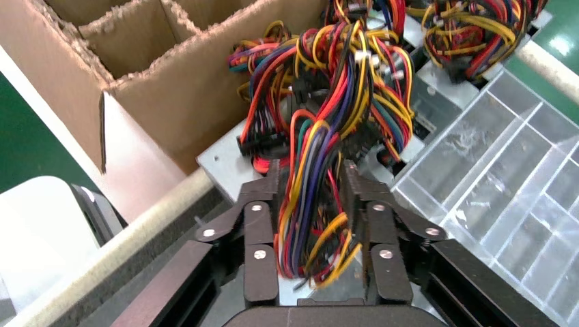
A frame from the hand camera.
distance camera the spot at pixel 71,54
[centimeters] 25.2 cm.
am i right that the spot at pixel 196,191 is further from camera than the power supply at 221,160 Yes.
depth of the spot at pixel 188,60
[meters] 0.280 m.
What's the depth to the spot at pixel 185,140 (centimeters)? 36.5 cm.
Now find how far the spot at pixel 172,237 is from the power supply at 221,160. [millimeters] 163 mm.
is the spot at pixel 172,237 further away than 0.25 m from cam Yes.
